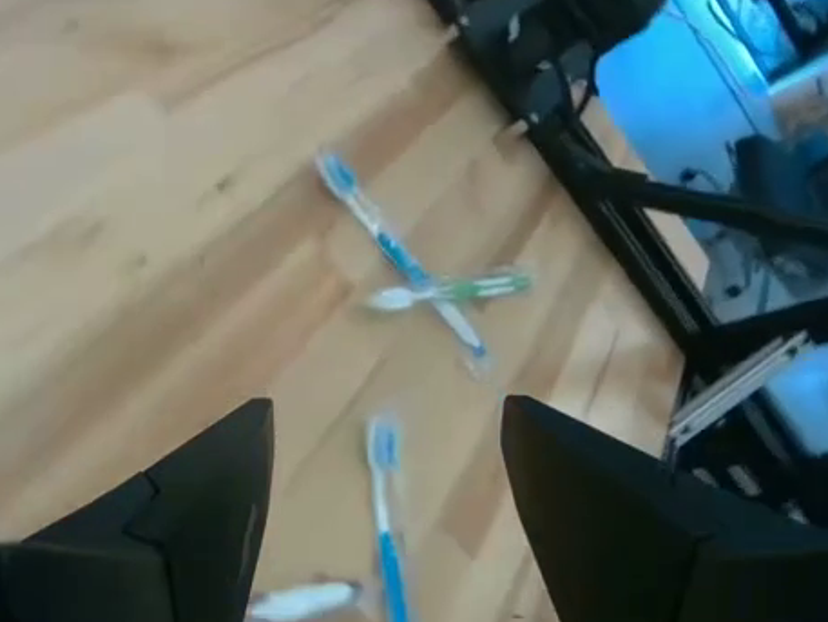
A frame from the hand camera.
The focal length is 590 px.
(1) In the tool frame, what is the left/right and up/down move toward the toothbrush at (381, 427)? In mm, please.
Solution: You'd move 12 millimeters right and 129 millimeters down.
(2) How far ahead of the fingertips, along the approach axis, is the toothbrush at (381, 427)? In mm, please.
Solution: Close to 210 millimeters.
